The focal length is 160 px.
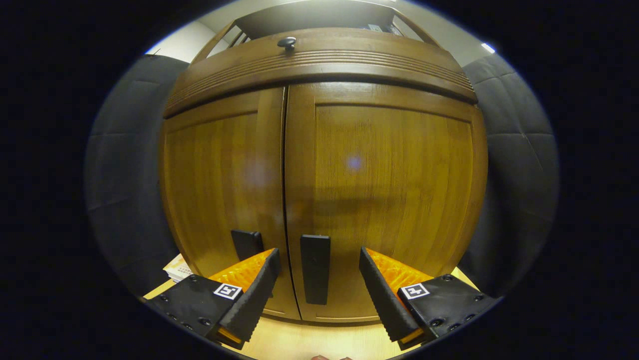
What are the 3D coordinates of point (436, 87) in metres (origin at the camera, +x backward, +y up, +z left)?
(-0.124, 0.136, -0.144)

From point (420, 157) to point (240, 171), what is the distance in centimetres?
19.8

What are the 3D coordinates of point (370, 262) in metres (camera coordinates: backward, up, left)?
(-0.112, -0.073, -0.041)

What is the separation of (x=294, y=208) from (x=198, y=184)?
0.475ft

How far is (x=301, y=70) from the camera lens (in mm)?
139

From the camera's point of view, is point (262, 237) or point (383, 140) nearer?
point (383, 140)

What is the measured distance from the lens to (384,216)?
16.0cm

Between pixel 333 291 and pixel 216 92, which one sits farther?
pixel 333 291

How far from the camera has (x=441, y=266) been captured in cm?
16.7

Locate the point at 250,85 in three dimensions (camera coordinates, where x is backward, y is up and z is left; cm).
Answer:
(-15.0, 13.8, 8.7)

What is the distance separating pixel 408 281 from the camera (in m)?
0.074

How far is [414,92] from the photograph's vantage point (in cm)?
13.1

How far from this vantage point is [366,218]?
16.3cm

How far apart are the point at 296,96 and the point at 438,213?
223 mm

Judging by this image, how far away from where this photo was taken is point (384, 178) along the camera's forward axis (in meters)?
0.153

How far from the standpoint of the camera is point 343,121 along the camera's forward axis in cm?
14.6

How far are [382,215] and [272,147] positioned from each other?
143 millimetres

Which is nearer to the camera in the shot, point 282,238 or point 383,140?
point 383,140

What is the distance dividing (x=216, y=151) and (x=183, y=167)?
80mm

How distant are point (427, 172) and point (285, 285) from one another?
0.260 metres

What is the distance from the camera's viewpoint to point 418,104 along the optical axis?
0.433ft
